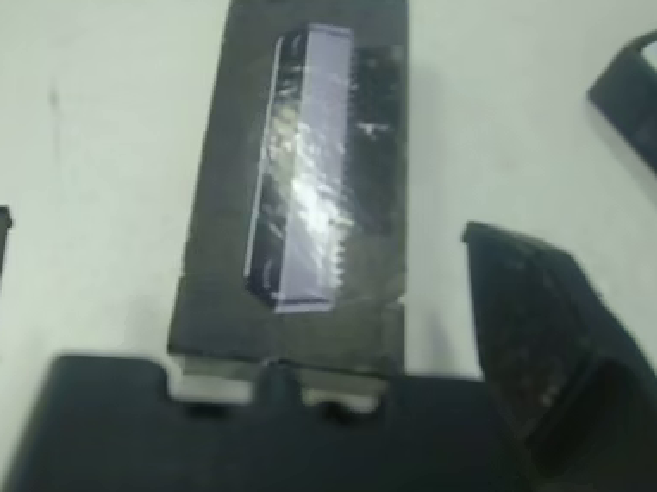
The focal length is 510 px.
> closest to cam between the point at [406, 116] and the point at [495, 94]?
The point at [406, 116].
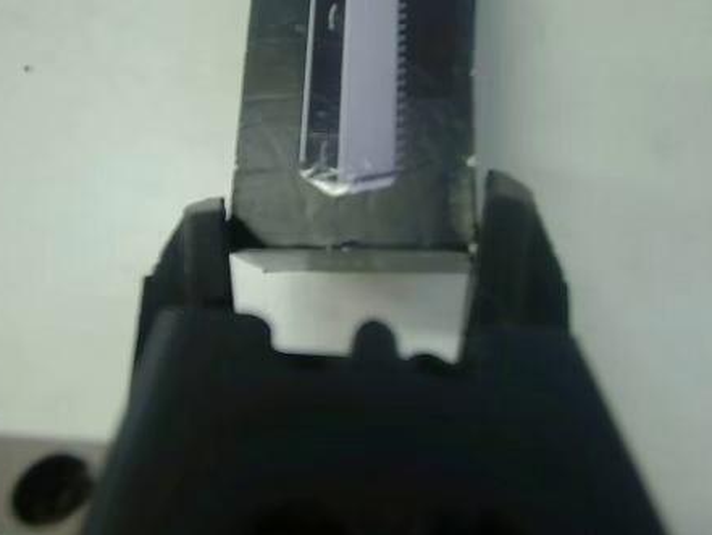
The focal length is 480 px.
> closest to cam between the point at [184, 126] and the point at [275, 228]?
The point at [275, 228].
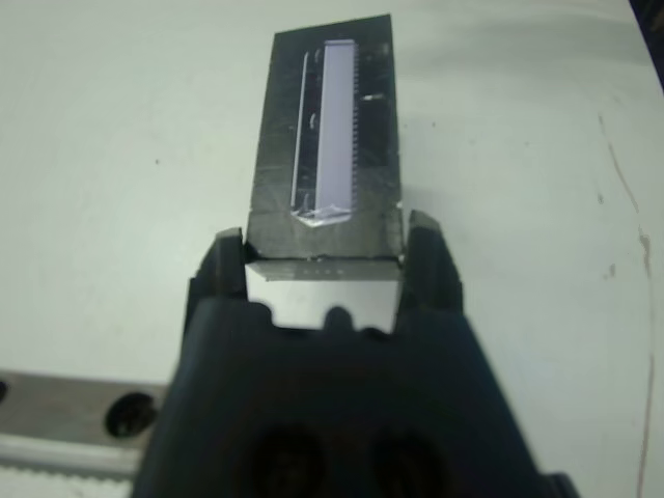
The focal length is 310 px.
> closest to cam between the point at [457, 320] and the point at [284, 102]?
The point at [457, 320].
